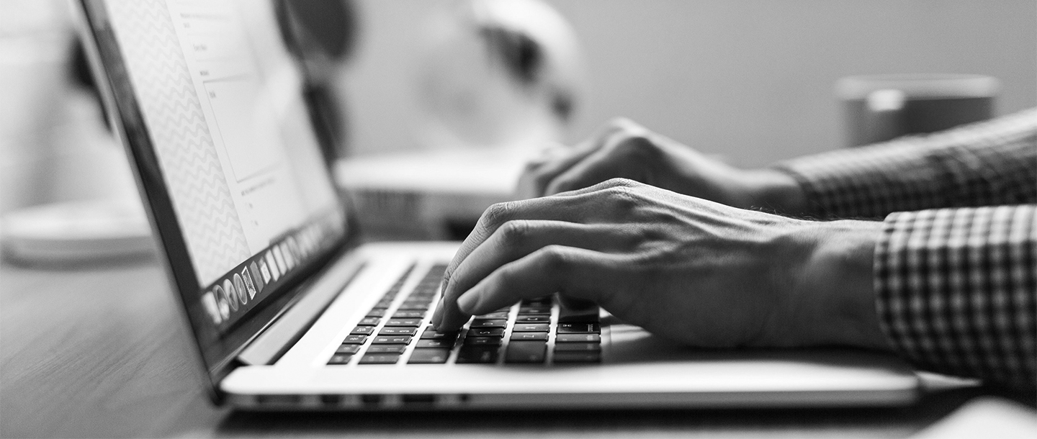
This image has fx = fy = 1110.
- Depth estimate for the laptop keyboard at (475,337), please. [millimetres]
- 432 mm
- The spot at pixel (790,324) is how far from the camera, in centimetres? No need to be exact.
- 42 cm
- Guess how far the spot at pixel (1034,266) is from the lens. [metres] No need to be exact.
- 0.40 m
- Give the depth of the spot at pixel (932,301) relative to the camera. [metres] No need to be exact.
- 0.41 m
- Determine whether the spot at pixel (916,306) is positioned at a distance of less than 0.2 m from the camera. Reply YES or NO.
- NO
